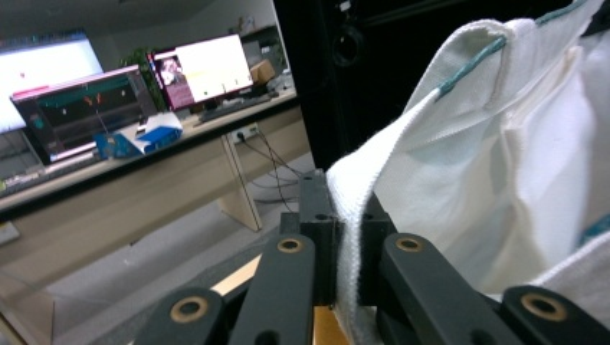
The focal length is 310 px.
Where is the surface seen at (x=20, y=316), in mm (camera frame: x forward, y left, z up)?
(1411, 1290, -655)

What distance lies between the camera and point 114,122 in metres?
1.805

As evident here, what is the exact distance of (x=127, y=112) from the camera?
1.831 m

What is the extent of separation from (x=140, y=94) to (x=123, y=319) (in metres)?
1.258

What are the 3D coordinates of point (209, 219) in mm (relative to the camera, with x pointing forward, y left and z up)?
(2430, 746, -362)

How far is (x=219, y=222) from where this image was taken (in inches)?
92.31

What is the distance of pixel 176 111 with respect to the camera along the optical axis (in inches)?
76.45

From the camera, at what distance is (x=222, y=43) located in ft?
6.619

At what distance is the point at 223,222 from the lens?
2329 millimetres

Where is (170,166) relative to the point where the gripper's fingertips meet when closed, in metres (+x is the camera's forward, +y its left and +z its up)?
(1.530, 0.720, 0.043)

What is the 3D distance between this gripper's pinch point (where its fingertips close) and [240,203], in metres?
2.003

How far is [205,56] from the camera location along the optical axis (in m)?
1.974

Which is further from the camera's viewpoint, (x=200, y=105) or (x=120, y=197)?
(x=200, y=105)

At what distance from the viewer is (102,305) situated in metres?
1.752

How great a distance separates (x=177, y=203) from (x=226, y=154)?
384mm

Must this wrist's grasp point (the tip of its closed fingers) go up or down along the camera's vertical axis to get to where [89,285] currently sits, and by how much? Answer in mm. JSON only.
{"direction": "down", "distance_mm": 708}

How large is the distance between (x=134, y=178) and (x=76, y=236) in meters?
0.359

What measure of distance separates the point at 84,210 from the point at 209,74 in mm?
1077

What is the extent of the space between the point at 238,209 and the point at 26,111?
1255mm

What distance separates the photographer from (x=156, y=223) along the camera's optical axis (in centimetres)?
166.5

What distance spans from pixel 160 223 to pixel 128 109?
712 mm

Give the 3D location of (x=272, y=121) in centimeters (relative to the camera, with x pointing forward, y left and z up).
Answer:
(193.8, 20.2, 31.8)

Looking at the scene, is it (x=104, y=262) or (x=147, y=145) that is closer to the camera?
(x=147, y=145)
